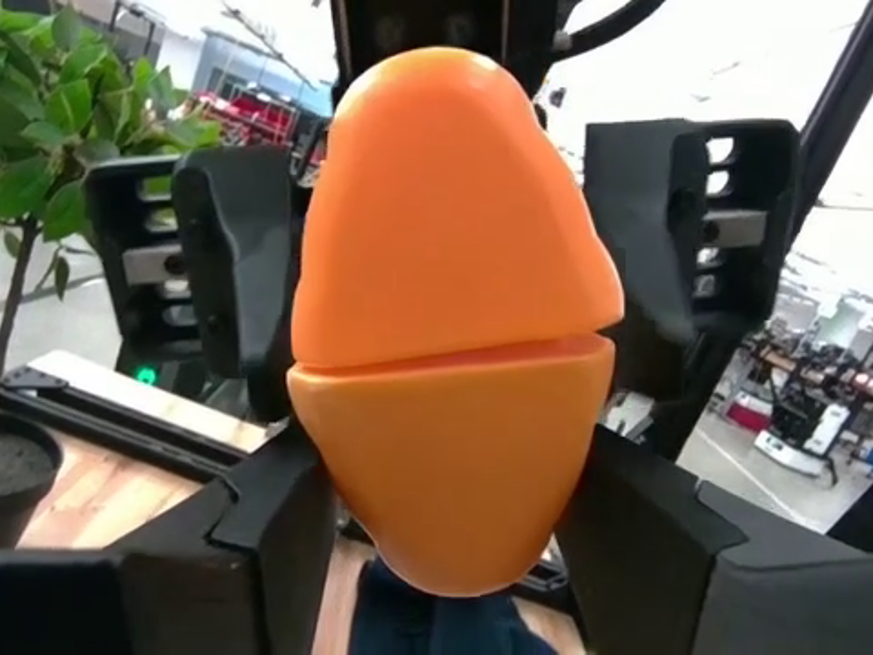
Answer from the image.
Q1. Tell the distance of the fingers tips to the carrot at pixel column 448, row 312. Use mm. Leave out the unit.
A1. 42

